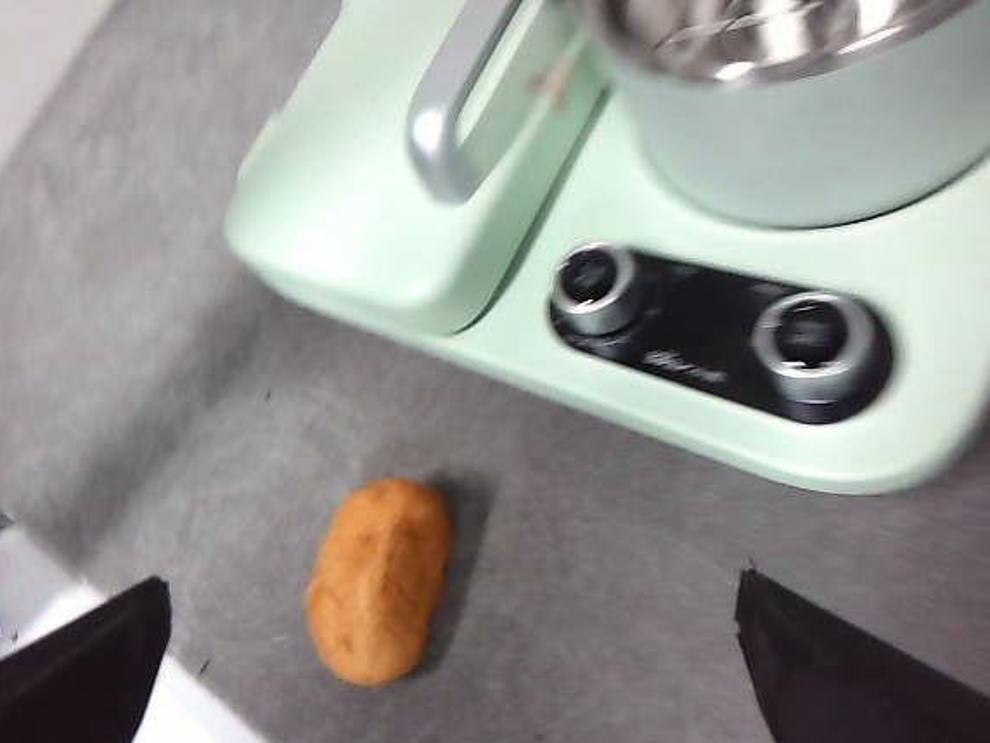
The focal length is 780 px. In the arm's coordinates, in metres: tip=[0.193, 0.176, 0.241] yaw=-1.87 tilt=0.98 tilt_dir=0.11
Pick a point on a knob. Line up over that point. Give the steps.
Knob: pixel (814, 338)
Spot straight below the gripper: (747, 741)
Gap right in the image ~ 0.056 m
Gap up in the image ~ 0.115 m
Image right, in the arm's axes = (cos(yaw), sin(yaw)) = (cos(-1.87), sin(-1.87)) = (-0.295, -0.956)
Image up, in the arm's axes = (-sin(yaw), cos(yaw)) = (0.956, -0.295)
Move = gap right * image right + gap up * image up = 0.056 * (-0.295, -0.956) + 0.115 * (0.956, -0.295) = (0.093, -0.087) m
New position = tip + move = (0.193, 0.176) + (0.093, -0.087) = (0.286, 0.089) m
Distance to move = sqrt(0.093**2 + (-0.087)**2) = 0.127 m
Lined up already (within 0.02 m)? 0.127 >= 0.02, so no
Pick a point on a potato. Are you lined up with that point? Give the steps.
Potato: pixel (376, 584)
Spot straight below the gripper: (747, 741)
Gap right in the image ~ -0.131 m
Gap up in the image ~ 0.061 m
Image right, in the arm's axes = (cos(yaw), sin(yaw)) = (cos(-1.87), sin(-1.87)) = (-0.295, -0.956)
Image up, in the arm's axes = (-sin(yaw), cos(yaw)) = (0.956, -0.295)
Move = gap right * image right + gap up * image up = -0.131 * (-0.295, -0.956) + 0.061 * (0.956, -0.295) = (0.097, 0.107) m
New position = tip + move = (0.193, 0.176) + (0.097, 0.107) = (0.290, 0.283) m
Distance to move = sqrt(0.097**2 + 0.107**2) = 0.144 m
Lined up (within 0.02 m)? 0.144 >= 0.02, so no
